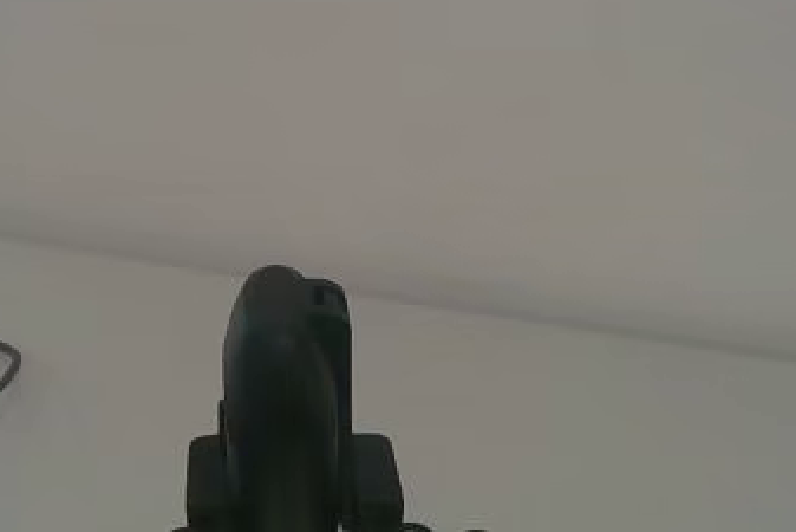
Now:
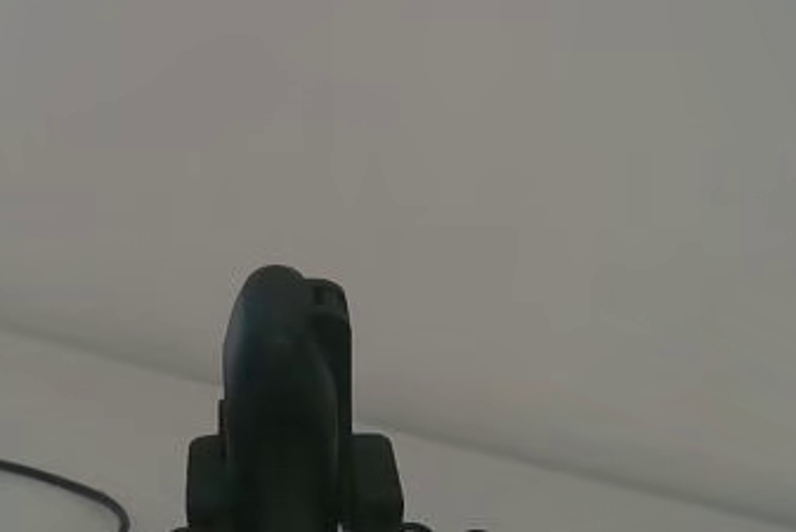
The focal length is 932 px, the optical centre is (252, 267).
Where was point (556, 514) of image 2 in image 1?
[403, 333]
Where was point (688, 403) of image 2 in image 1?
[511, 233]
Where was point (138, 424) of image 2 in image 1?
[23, 284]
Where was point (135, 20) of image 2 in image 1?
out of view
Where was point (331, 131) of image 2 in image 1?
[192, 1]
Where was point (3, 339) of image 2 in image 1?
out of view
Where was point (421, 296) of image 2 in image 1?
[280, 154]
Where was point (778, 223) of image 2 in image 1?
[578, 66]
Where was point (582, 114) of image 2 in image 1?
out of view
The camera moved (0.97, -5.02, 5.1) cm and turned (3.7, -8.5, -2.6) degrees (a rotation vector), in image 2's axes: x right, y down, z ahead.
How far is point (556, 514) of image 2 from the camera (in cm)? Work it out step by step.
In image 1: (403, 333)
Lens distortion: small
With the camera's turn undone = (403, 333) rotated by (-3.7, 8.5, 2.6) degrees = (546, 408)
Shift in y = 408 - 514 = -106 px
Pixels from centre = 408 - 267 = 141 px
Depth = (focal length × move down - pixels from centre × move ahead) / shift = (932 × (-5.02) - 141 × 5.1) / (-106) = (-4678.64 - 719.1) / (-106) = -5397.74 / (-106) = 50.9 cm
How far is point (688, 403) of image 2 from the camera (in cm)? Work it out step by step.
In image 1: (511, 233)
Lens distortion: small
With the camera's turn undone = (511, 233) rotated by (-3.7, 8.5, 2.6) degrees = (668, 309)
Shift in y = 309 - 403 = -94 px
Pixels from centre = 309 - 267 = 42 px
Depth = (focal length × move down - pixels from centre × move ahead) / shift = (932 × (-5.02) - 42 × 5.1) / (-94) = (-4678.64 - 214.2) / (-94) = -4892.84 / (-94) = 52.1 cm
